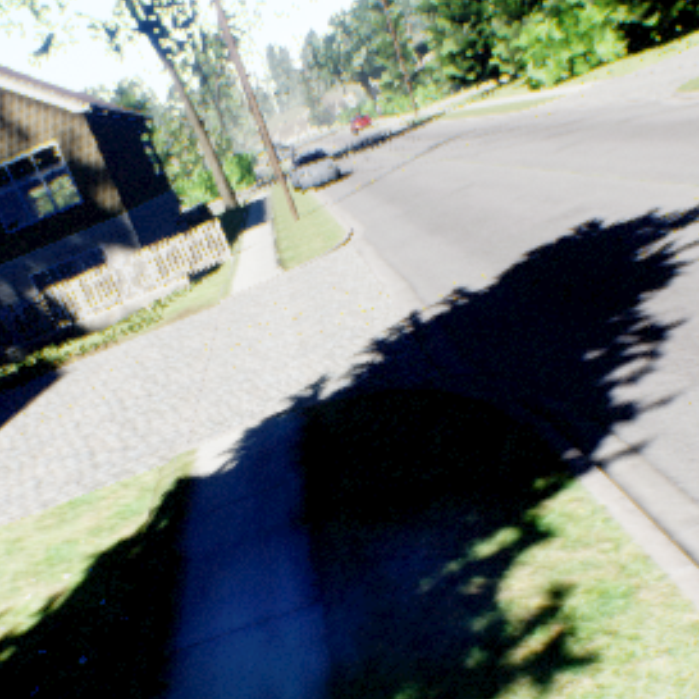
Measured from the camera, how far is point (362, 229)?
22.3 m

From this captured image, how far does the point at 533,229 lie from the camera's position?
14.4 m

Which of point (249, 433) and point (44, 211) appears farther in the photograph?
point (44, 211)

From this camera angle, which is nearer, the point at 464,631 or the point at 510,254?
the point at 464,631

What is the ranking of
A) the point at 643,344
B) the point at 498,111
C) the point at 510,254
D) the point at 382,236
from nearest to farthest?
the point at 643,344 < the point at 510,254 < the point at 382,236 < the point at 498,111

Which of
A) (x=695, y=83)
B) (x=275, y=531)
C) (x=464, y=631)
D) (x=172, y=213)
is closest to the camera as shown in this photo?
(x=464, y=631)

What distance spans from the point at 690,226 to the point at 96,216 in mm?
21542

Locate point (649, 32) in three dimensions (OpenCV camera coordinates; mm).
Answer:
(13323, -13967, 40805)

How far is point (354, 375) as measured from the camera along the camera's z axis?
10.1 metres

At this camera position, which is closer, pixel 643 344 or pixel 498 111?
pixel 643 344

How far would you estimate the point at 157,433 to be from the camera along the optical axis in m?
10.9

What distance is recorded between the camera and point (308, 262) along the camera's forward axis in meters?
19.6

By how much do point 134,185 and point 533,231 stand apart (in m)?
21.3

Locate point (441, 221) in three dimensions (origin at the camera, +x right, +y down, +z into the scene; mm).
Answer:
(1917, -2650, 18510)

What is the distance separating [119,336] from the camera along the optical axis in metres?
20.5

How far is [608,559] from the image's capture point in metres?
4.73

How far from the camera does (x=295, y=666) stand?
4.70 meters

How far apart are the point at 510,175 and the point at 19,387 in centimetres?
1286

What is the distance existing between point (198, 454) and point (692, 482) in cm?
545

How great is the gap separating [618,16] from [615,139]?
23.7 m

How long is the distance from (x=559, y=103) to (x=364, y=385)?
27.4m

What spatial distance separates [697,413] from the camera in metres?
6.31

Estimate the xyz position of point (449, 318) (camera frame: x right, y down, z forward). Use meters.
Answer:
(1.27, -0.35, 11.03)
